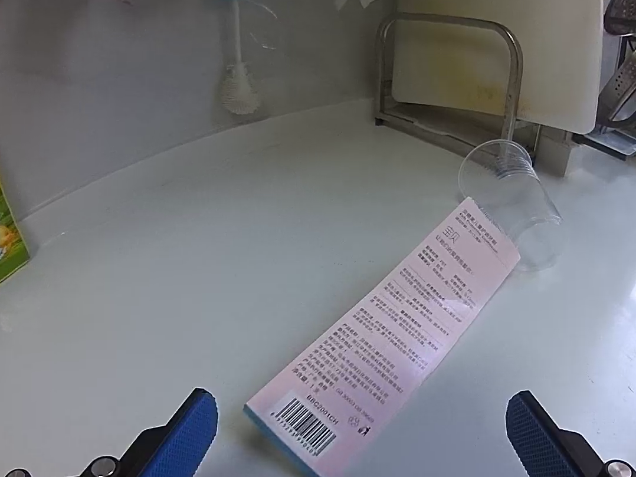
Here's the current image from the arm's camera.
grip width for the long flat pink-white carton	5 centimetres.
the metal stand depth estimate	29 centimetres.
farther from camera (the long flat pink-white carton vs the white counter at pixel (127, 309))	The white counter.
